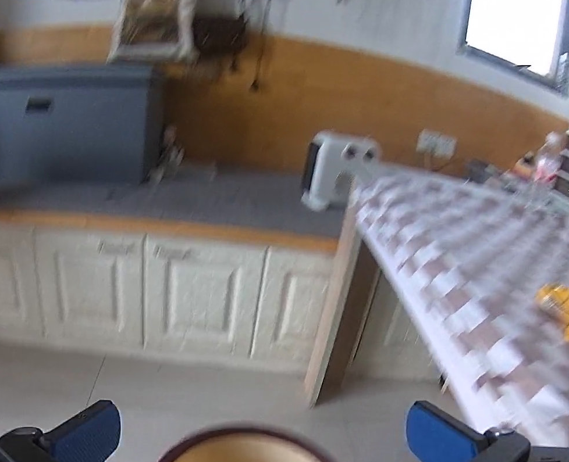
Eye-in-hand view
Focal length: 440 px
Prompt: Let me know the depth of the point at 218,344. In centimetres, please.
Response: Around 132.0 centimetres.

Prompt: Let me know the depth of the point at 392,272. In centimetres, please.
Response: Around 73.5 centimetres.

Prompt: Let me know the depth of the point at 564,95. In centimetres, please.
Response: Around 169.6 centimetres.

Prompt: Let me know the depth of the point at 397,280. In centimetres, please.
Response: Around 70.8 centimetres.

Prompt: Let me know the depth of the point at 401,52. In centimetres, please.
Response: Around 158.4 centimetres.

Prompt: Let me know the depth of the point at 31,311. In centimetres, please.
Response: Around 121.7 centimetres.

